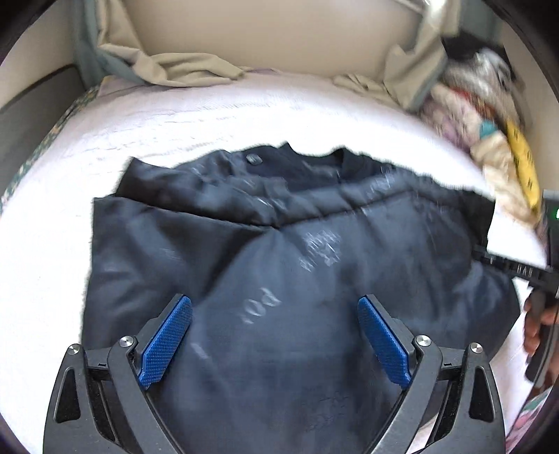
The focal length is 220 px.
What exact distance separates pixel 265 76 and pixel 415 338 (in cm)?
81.1

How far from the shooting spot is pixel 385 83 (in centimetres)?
62.5

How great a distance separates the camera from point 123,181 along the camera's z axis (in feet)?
0.420

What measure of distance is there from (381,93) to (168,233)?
88.2cm

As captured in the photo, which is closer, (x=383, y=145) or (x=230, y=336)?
(x=230, y=336)

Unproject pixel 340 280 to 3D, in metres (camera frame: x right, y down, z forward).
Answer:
(0.040, 0.026, 0.120)

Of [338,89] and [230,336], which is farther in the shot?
[338,89]

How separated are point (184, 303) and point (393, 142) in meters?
0.510

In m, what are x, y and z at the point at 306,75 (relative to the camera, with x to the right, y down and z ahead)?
(0.134, -0.633, 0.660)

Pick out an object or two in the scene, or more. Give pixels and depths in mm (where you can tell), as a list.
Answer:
- white mattress (244, 115): 392 mm
- dark jacket (279, 251)

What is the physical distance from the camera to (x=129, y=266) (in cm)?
11.0

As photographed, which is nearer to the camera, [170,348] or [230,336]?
[170,348]

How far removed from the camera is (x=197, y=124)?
0.362 m

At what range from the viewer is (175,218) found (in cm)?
12.8

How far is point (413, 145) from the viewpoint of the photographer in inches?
16.19

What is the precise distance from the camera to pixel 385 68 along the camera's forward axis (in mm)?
585

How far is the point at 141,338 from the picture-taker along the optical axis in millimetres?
66

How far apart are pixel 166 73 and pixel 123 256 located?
0.690m
